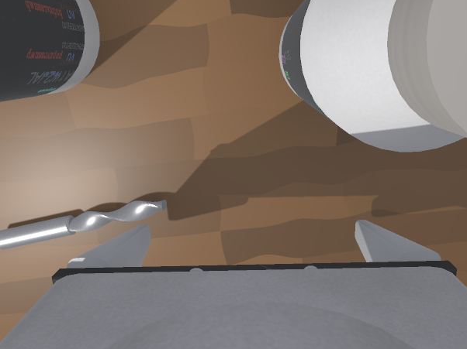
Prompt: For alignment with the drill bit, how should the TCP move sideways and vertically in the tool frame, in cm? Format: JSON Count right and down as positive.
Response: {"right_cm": -8.1, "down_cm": 0.0}

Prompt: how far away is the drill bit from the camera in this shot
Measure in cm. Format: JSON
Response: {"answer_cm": 17.3}

